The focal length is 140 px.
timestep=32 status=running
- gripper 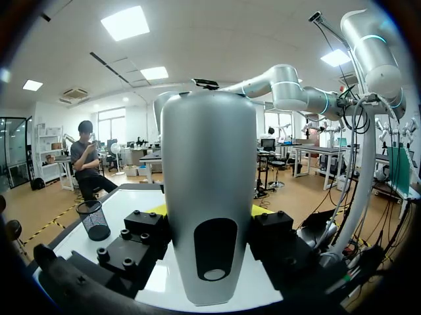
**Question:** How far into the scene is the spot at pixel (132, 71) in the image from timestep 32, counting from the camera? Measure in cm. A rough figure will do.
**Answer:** 236 cm

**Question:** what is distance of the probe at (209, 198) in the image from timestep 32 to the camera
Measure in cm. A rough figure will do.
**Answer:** 7 cm

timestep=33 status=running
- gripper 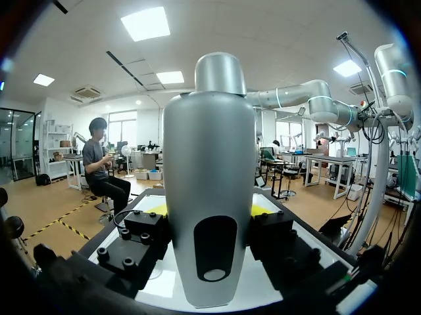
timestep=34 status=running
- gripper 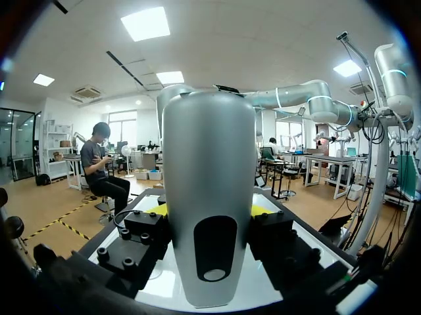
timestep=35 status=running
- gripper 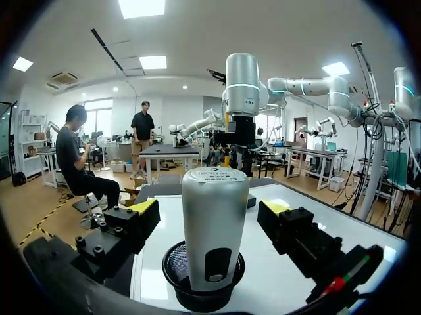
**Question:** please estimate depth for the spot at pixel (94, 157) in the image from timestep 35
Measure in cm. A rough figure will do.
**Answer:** 359 cm

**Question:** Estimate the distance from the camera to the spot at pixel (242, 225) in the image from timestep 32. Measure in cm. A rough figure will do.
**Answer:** 8 cm

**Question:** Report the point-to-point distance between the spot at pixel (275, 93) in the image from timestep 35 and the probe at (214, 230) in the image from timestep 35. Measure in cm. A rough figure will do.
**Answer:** 79 cm

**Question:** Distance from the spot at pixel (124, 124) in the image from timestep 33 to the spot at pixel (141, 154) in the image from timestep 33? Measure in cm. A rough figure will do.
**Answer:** 182 cm

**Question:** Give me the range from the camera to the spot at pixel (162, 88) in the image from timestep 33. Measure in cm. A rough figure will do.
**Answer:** 352 cm

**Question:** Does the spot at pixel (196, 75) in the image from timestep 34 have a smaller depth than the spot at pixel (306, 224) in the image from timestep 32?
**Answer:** nope

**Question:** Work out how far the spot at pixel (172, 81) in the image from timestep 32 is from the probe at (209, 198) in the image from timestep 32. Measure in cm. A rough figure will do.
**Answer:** 411 cm

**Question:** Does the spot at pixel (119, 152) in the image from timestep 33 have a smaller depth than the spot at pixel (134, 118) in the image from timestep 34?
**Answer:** yep

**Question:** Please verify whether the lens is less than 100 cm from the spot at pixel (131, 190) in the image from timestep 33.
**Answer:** nope

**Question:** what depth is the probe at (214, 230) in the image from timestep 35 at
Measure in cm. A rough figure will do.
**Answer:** 8 cm

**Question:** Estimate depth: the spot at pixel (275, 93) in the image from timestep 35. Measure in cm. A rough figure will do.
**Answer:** 67 cm

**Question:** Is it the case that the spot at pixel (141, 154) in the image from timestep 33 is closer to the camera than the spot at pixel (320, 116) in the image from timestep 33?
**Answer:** nope

